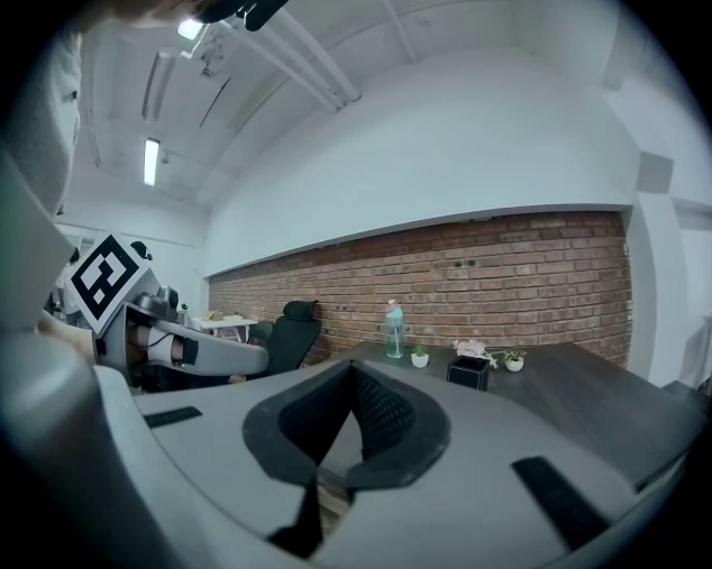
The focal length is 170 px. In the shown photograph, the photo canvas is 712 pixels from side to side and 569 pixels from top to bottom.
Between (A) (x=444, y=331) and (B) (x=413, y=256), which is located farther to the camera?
(B) (x=413, y=256)

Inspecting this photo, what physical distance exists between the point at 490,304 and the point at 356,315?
79.4 centimetres

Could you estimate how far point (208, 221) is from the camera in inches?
125.50

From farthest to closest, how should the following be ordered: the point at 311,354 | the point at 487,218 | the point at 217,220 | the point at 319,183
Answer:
1. the point at 217,220
2. the point at 311,354
3. the point at 319,183
4. the point at 487,218

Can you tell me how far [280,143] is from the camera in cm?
164.7

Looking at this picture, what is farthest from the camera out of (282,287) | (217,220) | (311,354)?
(217,220)

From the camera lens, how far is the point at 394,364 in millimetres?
690

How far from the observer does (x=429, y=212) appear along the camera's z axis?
784 millimetres

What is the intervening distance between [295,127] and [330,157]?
104.3 cm

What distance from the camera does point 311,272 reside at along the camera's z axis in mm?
1376

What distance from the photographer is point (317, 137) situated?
1273 millimetres

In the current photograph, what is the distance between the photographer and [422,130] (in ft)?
2.581

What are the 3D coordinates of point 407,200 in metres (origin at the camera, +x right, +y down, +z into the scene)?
(0.280, -0.459, 0.847)

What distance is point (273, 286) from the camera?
5.453 feet

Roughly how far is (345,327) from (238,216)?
7.330 ft

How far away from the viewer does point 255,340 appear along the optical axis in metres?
1.623

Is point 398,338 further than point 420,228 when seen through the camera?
No

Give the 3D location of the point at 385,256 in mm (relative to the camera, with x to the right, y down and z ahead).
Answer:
(187, -176, 1045)

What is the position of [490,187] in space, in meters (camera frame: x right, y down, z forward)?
(0.649, -0.461, 0.624)

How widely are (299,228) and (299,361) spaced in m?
0.985

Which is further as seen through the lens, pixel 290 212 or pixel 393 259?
pixel 290 212

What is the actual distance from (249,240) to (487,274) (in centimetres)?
221.8

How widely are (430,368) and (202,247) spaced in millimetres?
4720
